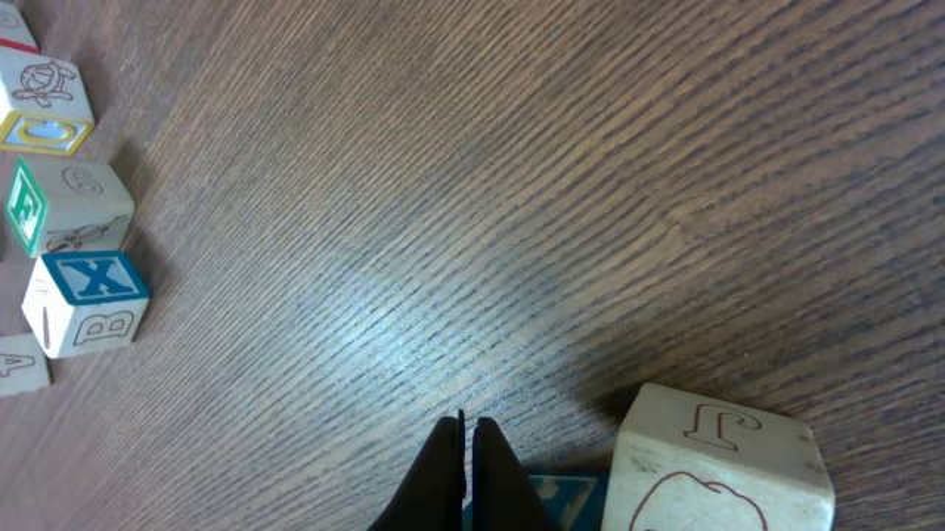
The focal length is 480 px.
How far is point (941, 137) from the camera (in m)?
0.08
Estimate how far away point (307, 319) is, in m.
0.15
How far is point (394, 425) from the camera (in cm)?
14.1
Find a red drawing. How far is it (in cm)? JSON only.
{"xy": [687, 500], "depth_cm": 7.4}
